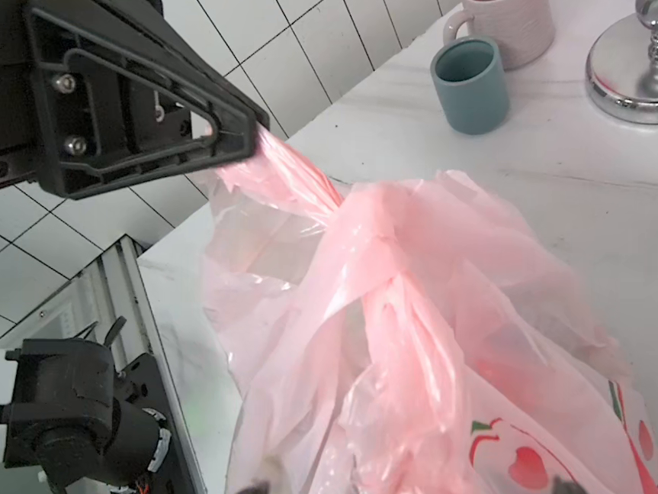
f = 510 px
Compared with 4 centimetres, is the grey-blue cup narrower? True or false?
false
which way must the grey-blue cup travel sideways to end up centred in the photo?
left
